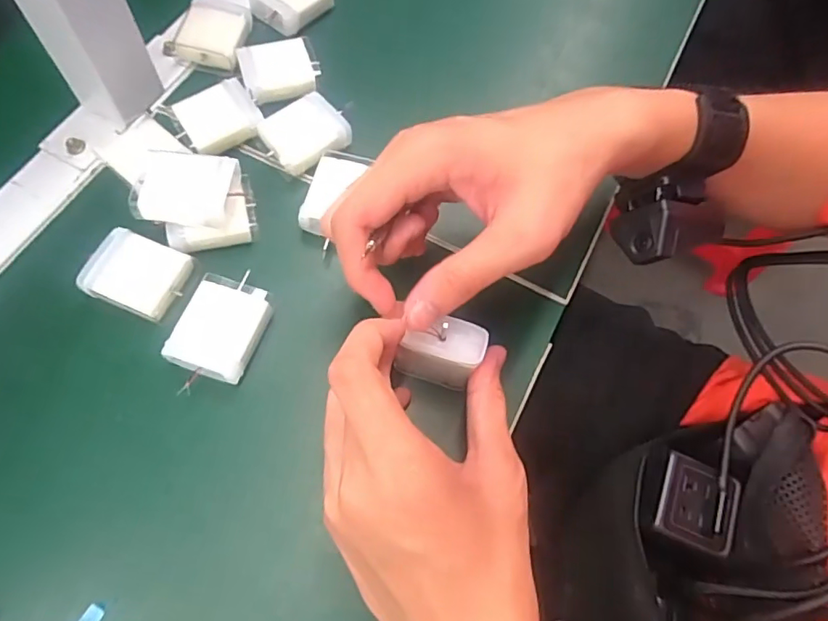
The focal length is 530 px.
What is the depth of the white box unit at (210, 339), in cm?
28.7
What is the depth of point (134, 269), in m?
0.290
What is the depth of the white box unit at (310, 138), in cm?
34.0
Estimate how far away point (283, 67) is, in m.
0.353
